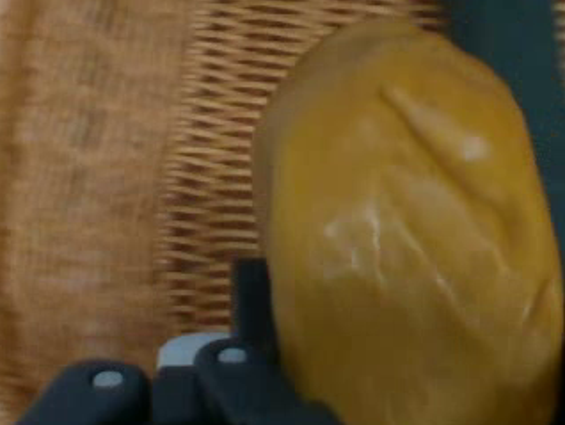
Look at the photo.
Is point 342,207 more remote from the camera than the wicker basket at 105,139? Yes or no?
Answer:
no
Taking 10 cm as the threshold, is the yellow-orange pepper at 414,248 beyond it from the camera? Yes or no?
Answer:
yes
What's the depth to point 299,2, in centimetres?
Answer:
approximately 38.6 cm
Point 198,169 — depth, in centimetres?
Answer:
approximately 37.2 cm
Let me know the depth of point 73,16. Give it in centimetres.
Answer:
approximately 36.4 cm
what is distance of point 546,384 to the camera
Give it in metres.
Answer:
approximately 0.155 m
